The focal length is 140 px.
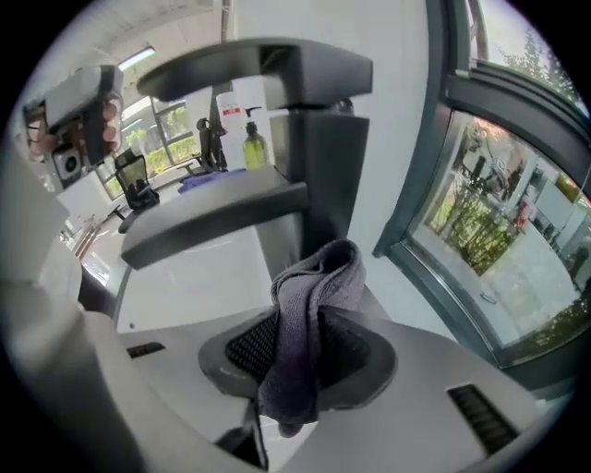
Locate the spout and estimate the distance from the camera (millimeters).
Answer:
(213,217), 56 millimeters

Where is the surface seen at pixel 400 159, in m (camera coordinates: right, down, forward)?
(0.249, -0.193, 0.269)

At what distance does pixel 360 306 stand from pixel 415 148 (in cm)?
39.6

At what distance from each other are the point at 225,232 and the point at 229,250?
0.179 m

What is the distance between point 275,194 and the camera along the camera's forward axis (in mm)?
61

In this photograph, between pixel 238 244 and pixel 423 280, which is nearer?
pixel 238 244

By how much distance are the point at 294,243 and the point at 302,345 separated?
2.97 inches

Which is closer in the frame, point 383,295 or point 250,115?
point 250,115

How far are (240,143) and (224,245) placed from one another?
5.518ft

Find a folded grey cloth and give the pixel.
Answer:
[314,297]

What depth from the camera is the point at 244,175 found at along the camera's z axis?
0.079 m

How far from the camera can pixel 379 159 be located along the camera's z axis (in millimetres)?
253

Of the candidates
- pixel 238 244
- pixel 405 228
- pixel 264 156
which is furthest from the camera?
pixel 405 228

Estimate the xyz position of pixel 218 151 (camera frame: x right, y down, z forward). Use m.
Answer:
(-1.159, -1.271, 1.672)

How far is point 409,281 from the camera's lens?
18.06 inches

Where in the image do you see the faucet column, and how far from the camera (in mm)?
[328, 158], 58 mm

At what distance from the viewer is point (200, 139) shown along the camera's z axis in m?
1.456

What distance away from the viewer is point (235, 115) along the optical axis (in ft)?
3.795

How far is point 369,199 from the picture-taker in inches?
12.92

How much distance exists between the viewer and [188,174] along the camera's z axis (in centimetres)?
159.9
